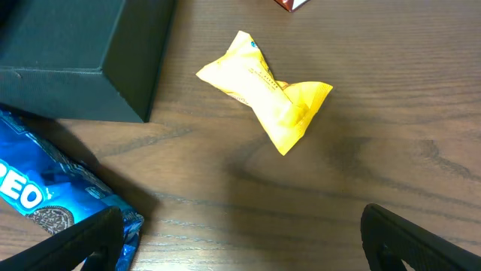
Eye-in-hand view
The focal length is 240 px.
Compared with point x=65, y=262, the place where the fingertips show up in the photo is higher.
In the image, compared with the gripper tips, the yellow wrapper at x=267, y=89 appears higher.
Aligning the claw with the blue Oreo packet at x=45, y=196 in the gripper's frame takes 0.13 m left and 0.03 m down.
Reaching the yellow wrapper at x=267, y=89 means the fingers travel 0.02 m right, 0.02 m up and 0.12 m forward.
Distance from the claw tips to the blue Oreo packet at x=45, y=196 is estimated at 0.15 m.
